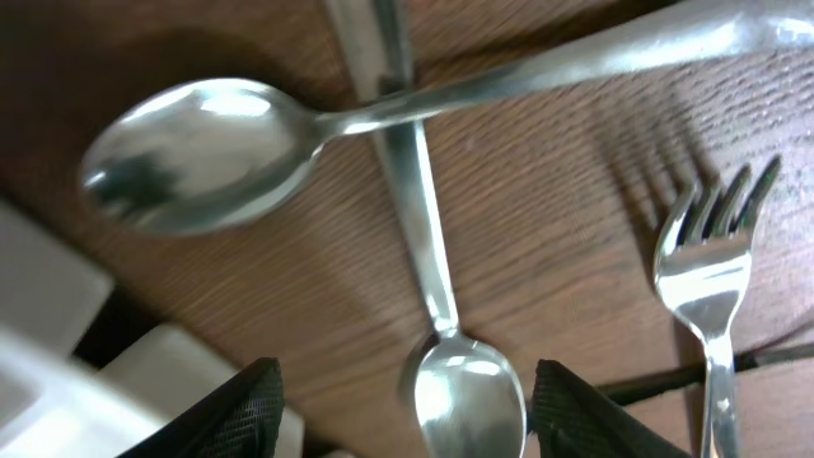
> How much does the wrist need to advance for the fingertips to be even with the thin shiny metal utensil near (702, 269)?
about 1.4 inches
